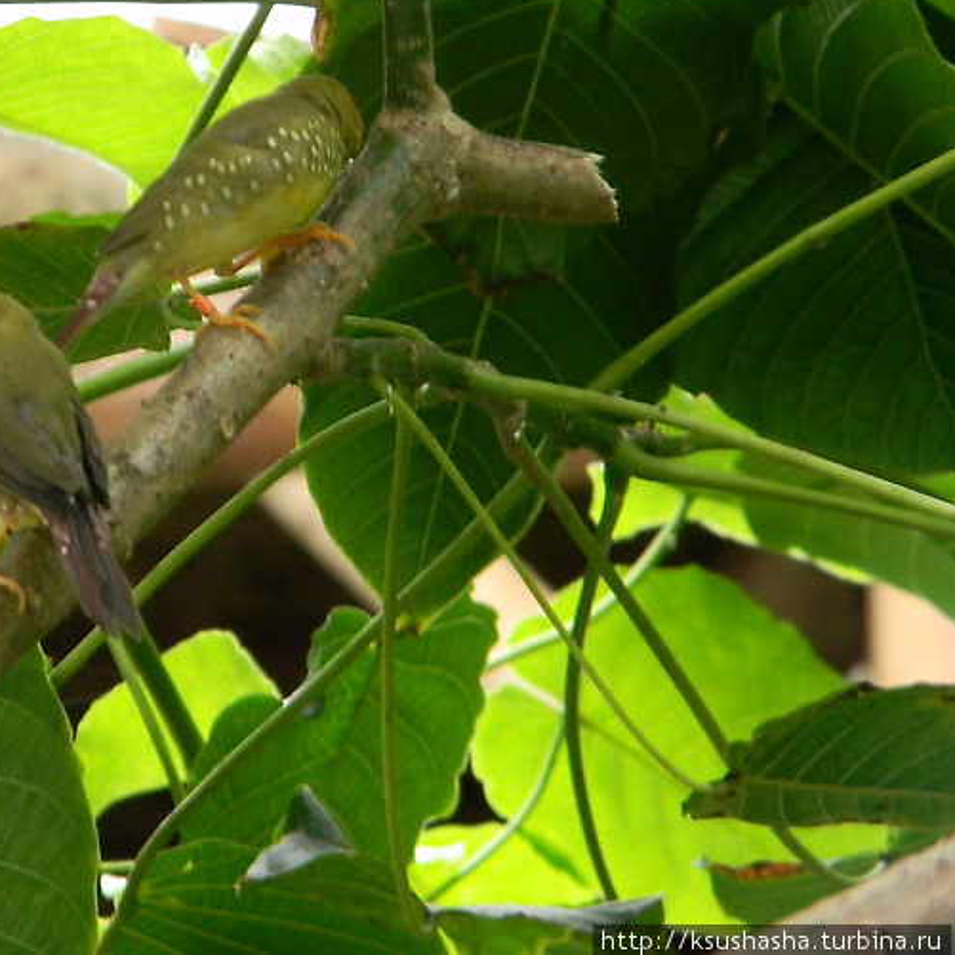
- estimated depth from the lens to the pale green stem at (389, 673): 0.572 meters
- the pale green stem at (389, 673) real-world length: 0.132 meters
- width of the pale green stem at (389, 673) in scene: 0.004 meters
